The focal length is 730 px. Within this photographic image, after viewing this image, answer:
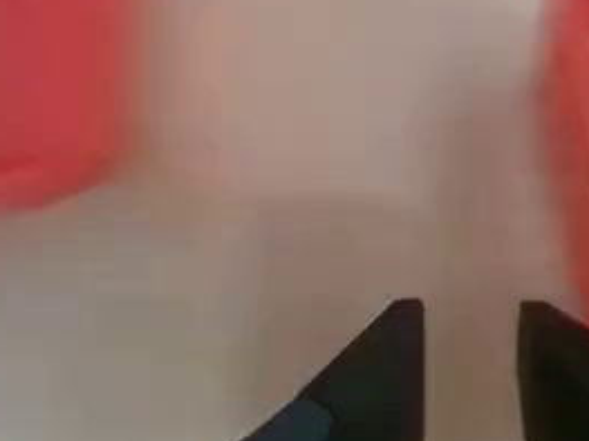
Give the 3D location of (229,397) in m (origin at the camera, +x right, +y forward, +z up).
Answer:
(-0.011, 0.132, -0.031)

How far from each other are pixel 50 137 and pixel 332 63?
2.09 inches

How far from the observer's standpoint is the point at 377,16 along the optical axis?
13.9 cm

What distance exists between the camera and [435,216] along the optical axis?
13.4cm

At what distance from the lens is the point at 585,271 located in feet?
0.426

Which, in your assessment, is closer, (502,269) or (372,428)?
(372,428)

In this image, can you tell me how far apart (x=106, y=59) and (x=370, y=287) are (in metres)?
0.064

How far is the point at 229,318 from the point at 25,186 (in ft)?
0.142

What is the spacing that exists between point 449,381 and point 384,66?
60 mm

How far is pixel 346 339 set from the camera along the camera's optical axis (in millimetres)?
132

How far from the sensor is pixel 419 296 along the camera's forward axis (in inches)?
5.20

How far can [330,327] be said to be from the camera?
13.2 cm

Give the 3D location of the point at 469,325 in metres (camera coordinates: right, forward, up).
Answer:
(0.032, 0.130, -0.019)

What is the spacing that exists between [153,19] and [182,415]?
0.073 m

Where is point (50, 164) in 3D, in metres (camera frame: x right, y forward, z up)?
(-0.043, 0.139, 0.010)

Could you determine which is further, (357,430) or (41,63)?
(41,63)

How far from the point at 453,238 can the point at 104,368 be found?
6.6cm

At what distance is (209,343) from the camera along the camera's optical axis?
133 millimetres

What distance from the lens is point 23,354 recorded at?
13.6cm

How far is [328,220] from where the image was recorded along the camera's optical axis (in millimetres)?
135

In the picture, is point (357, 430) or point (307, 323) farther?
point (307, 323)
